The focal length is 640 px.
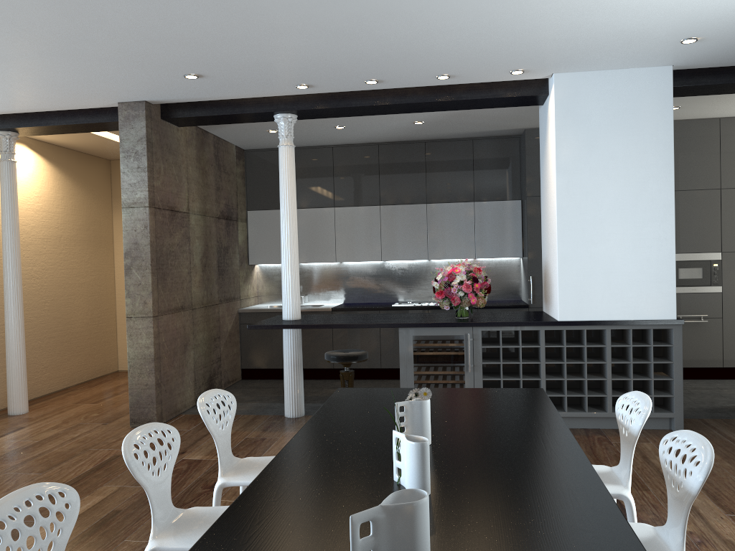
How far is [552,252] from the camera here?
5.59 meters

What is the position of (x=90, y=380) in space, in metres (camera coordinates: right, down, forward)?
(-3.65, 1.39, 8.38)

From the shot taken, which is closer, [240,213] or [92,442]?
[92,442]

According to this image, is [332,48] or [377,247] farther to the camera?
[377,247]

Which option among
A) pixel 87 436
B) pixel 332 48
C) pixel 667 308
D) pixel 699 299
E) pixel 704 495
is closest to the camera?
pixel 704 495

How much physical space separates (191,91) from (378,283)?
3.91 m

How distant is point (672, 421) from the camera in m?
5.33

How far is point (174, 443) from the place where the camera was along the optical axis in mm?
2740

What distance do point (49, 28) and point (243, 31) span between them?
1.20 meters

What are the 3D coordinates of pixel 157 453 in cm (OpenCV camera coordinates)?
(-85, 72, 259)

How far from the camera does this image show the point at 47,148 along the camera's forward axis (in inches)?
299

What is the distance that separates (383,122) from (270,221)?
2268mm

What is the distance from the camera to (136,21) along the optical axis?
12.8 feet

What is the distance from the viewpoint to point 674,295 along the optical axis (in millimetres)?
5198

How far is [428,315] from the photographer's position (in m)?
6.20

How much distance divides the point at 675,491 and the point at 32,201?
725 cm

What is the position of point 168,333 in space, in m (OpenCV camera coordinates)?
(-1.92, 0.56, 6.13)

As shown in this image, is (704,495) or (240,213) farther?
(240,213)

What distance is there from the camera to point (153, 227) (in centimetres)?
589

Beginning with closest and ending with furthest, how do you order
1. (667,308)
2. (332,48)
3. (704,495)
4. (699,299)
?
(704,495), (332,48), (667,308), (699,299)

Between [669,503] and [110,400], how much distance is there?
6.21 meters

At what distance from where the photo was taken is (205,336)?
276 inches

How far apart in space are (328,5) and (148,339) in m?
3.52
